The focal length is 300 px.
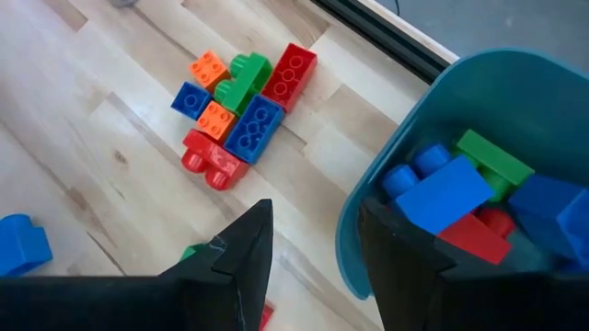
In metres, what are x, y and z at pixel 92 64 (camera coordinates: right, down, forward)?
(-0.246, -0.120, 0.362)

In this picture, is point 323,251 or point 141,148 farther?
point 141,148

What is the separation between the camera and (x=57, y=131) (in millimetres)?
353

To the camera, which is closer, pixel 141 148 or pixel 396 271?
pixel 396 271

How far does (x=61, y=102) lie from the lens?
359 mm

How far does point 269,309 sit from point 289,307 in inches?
0.77

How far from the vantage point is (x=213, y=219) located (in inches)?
12.30

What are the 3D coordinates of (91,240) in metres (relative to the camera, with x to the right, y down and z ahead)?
(-0.222, 0.085, 0.326)

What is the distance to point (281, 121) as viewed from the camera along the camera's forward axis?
0.31 metres

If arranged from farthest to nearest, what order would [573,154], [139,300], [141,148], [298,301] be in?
[141,148] > [298,301] > [573,154] > [139,300]

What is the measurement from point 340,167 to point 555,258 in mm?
204

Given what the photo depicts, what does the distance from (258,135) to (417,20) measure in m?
1.18

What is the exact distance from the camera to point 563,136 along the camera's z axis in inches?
8.39

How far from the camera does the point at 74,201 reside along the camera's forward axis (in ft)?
1.10

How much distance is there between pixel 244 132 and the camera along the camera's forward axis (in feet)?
1.01

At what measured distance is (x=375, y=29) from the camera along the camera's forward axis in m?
0.31

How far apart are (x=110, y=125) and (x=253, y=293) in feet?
1.14
